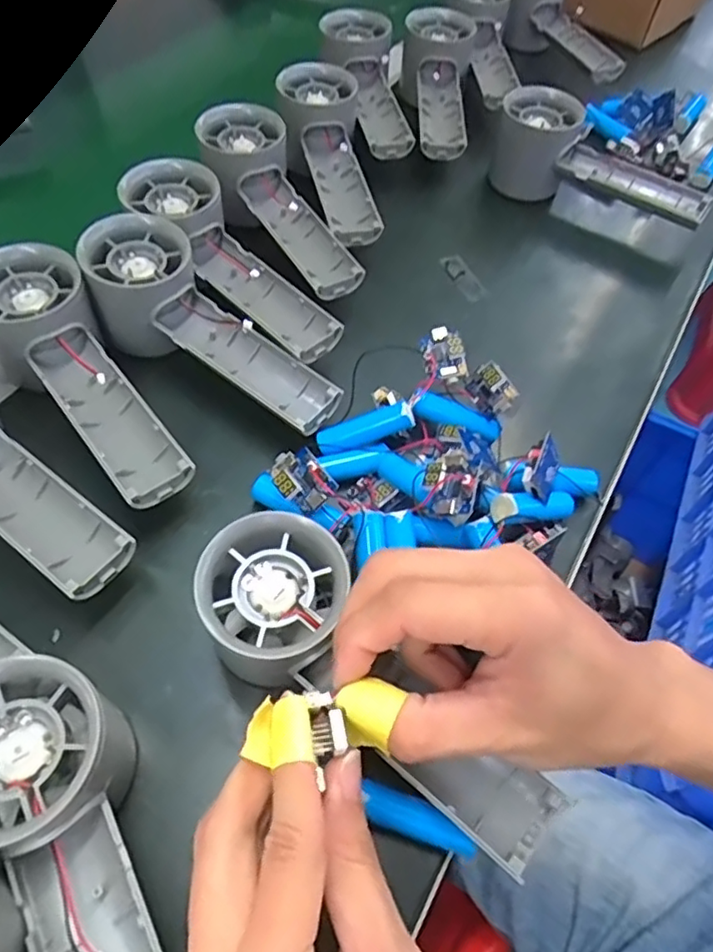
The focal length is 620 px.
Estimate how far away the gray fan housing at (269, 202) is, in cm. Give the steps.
Opposite edges: (219, 105), (326, 301)
Physical size ≈ 14.1 cm
Size in the image = sqrt((326 - 219)^2 + (301 - 105)^2) = 223 px
Distance from the camera = focal length * physical size / size in the image = 620 * 14.1 / 223 = 39.2 cm
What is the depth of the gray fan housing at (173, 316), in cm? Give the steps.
Opposite edges: (95, 221), (308, 434)
Physical size ≈ 16.4 cm
Size in the image = sqrt((308 - 95)^2 + (434 - 221)^2) = 301 px
Distance from the camera = focal length * physical size / size in the image = 620 * 16.4 / 301 = 33.8 cm
